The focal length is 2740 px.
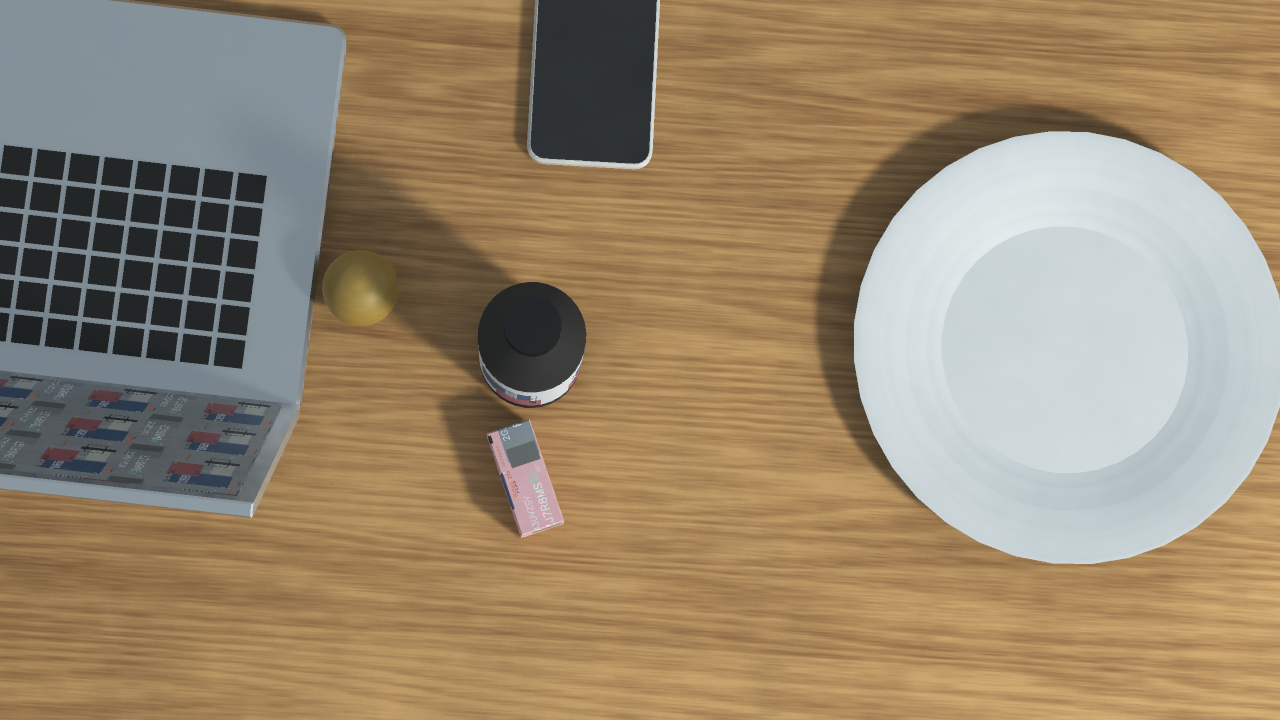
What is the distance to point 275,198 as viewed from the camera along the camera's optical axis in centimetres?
155.3

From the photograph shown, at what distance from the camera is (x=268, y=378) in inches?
60.65

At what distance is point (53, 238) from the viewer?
5.063 ft

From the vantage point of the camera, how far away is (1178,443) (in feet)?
5.135

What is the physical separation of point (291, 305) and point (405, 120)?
127 mm

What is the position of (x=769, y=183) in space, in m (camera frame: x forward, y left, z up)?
(1.580, -0.075, 0.102)

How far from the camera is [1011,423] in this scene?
156.6 centimetres

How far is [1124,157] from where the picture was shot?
61.97 inches

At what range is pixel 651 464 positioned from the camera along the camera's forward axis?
1.557m

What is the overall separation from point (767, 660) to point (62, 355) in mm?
432

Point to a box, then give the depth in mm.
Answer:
(525, 478), 1527 mm

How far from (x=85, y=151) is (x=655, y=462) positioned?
36.8cm

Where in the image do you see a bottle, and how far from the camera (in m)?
[531, 344], 1.425 m

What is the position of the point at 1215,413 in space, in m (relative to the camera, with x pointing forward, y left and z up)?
(1.566, -0.329, -0.031)

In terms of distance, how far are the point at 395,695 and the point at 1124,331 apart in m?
0.466

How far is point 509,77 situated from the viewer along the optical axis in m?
1.580
